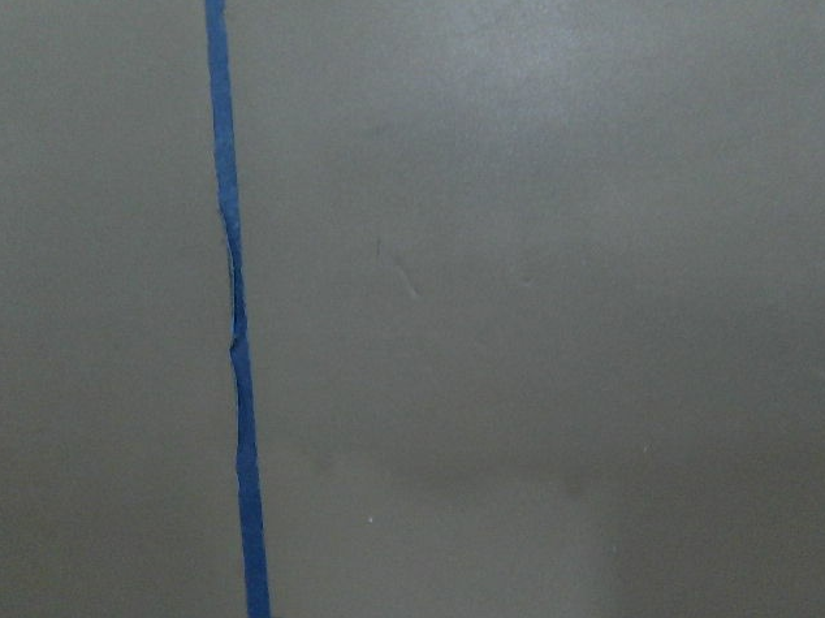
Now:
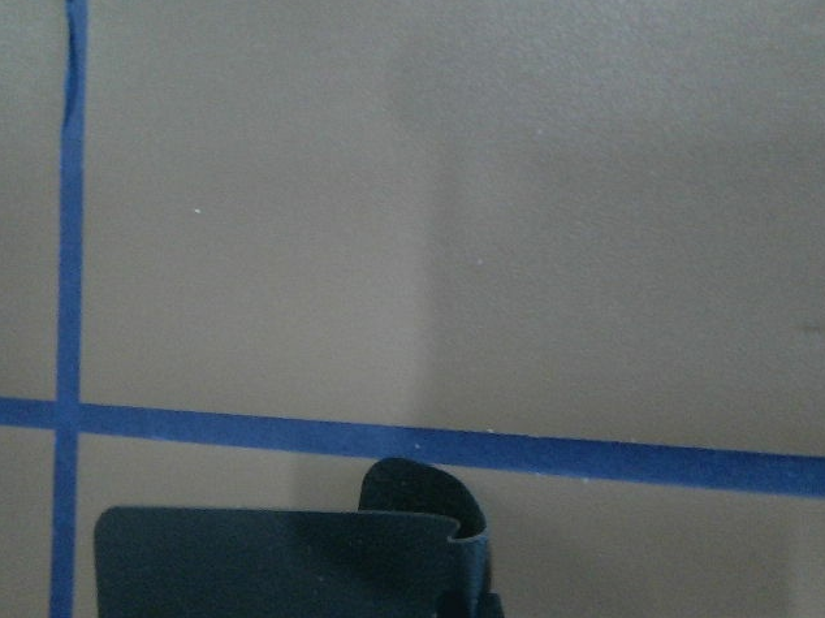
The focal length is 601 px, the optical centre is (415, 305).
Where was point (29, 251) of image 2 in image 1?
[208, 550]
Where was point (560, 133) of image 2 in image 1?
[650, 436]
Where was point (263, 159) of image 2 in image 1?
[415, 463]
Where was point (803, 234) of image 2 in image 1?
out of view
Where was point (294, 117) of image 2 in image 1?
[437, 430]
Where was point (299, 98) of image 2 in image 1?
[440, 414]
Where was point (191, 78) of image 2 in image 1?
[344, 401]
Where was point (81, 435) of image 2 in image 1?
out of view
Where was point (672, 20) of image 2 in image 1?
[718, 353]
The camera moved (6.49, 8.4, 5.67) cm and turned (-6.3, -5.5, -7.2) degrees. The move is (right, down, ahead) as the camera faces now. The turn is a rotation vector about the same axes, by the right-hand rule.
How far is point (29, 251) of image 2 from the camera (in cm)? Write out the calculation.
Match in image 1: (208, 550)
Lens distortion: small
Corrected for the turn = (208, 550) rotated by (6.3, 5.5, 7.2) degrees = (254, 448)
Shift in x = 254 − 29 = 225 px
Pixels from centre = 254 − 415 = -161 px
Depth = (focal length × move right − pixels from centre × move ahead) ÷ shift = (601 × 6.49 − (-161) × 5.67) ÷ 225 = (3900.49 − (-912.87)) ÷ 225 = 4813.36 ÷ 225 = 21.4 cm
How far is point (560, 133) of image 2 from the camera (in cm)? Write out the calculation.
Match in image 1: (650, 436)
Lens distortion: small
Corrected for the turn = (650, 436) rotated by (6.3, 5.5, 7.2) degrees = (699, 405)
Shift in y = 405 − 133 = 272 px
Pixels from centre = 405 − 305 = 100 px
Depth = (focal length × move down − pixels from centre × move ahead) ÷ shift = (601 × 8.4 − 100 × 5.67) ÷ 272 = (5048.4 − 567) ÷ 272 = 4481.4 ÷ 272 = 16.5 cm
